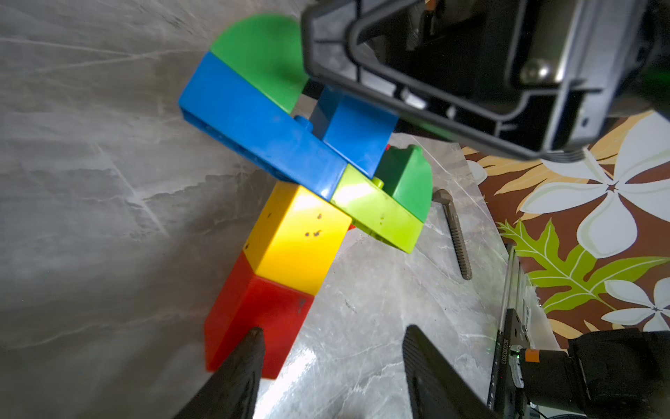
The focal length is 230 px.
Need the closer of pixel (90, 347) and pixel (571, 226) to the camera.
Pixel (90, 347), it seems.
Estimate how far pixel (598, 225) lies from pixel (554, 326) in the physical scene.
Roughly 10.0 inches in a straight line.
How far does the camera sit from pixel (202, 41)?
6.3 inches from the camera.
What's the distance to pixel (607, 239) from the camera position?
Close to 17.8 inches.
